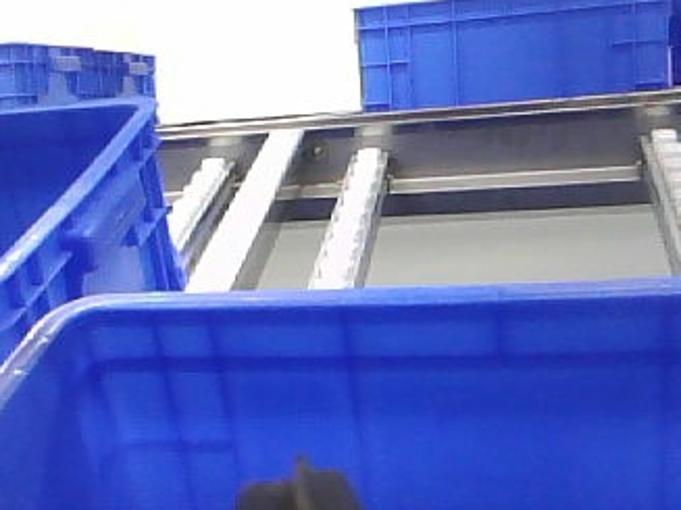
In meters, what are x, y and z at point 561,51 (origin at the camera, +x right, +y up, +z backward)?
(0.305, 0.283, -1.459)

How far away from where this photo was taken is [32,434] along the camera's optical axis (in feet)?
1.454

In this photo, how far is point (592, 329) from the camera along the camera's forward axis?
0.456 meters

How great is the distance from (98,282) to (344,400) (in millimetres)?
233

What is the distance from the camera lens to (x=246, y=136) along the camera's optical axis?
1.145 m

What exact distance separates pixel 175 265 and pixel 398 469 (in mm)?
357

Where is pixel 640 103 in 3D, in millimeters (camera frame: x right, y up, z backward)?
(312, 158, -1101)

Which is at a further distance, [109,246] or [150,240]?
[150,240]

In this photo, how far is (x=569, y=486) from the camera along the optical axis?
49.6cm

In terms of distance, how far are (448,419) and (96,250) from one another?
266 millimetres

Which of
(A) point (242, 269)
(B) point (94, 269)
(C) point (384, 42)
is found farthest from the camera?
(C) point (384, 42)

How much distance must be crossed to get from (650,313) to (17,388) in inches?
10.78

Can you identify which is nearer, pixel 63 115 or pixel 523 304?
pixel 523 304

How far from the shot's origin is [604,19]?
4.721 ft

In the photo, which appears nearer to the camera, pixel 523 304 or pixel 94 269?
pixel 523 304

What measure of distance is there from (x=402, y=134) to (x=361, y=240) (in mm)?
234

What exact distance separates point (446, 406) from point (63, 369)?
0.595ft

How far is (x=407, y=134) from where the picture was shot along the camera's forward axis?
113.7 centimetres

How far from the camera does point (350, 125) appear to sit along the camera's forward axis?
44.96 inches

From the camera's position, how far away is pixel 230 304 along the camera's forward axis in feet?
1.564

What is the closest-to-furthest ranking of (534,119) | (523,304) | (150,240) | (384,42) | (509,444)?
(523,304) → (509,444) → (150,240) → (534,119) → (384,42)

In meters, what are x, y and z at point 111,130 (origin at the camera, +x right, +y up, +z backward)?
(-0.180, 0.098, -0.797)

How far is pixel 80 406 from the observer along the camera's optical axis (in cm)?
49.1
